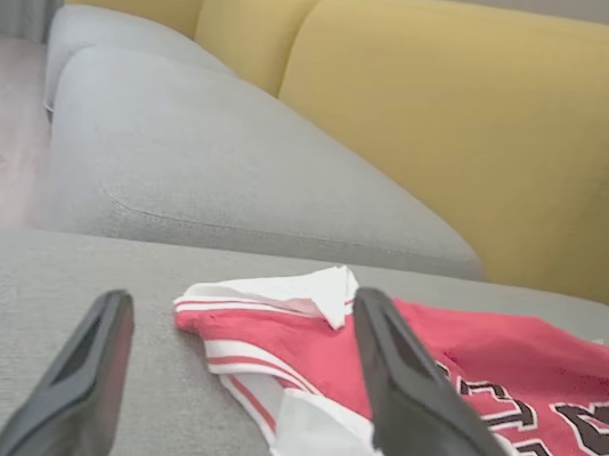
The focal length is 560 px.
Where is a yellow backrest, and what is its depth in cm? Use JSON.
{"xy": [570, 131], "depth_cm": 72.1}
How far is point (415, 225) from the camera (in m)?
0.750
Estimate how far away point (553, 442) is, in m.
0.284
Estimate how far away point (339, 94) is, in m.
1.303
